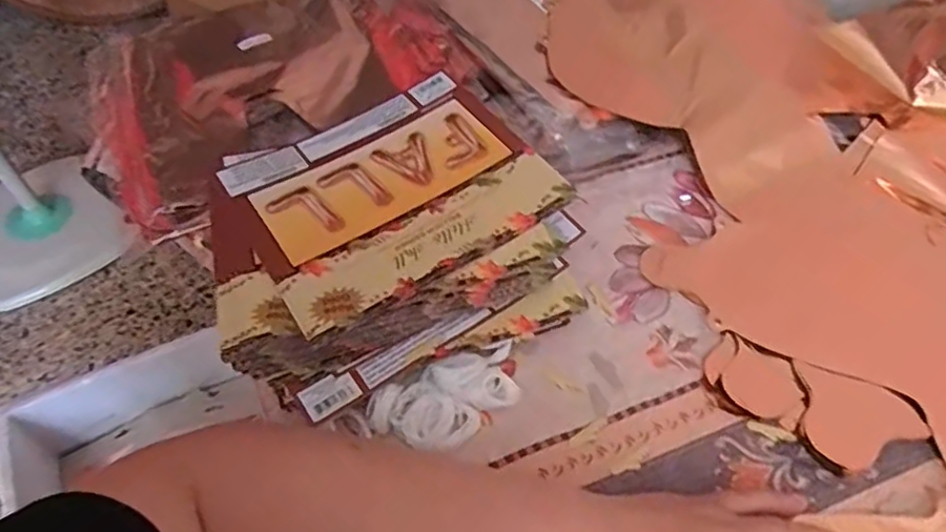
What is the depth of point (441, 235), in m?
0.403
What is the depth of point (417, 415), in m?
0.371
